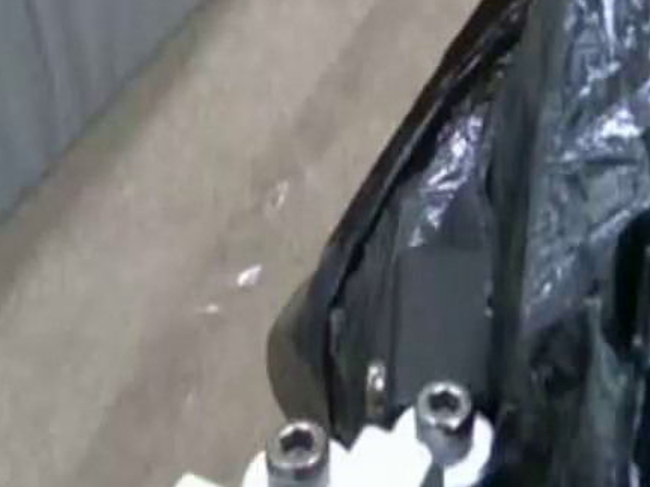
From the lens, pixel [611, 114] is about 3.7 in away.
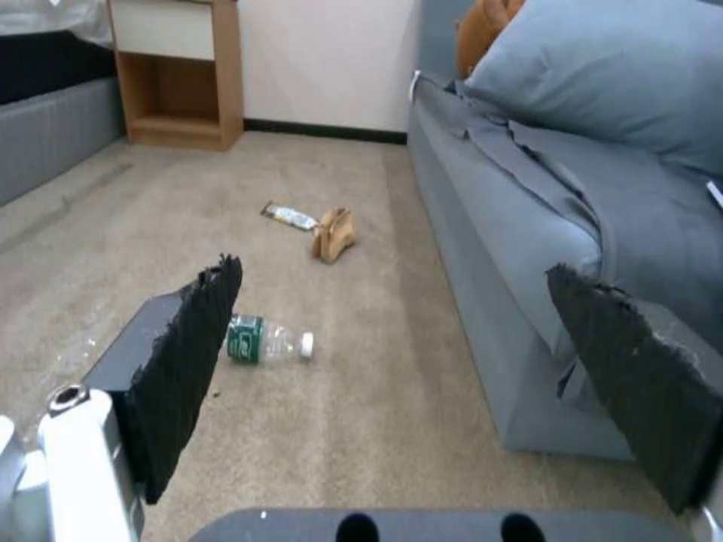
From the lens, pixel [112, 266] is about 34.0 in away.
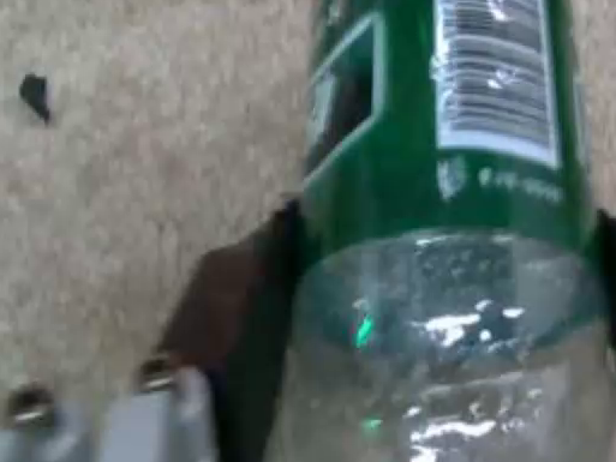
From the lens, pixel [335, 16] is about 5.0 in away.
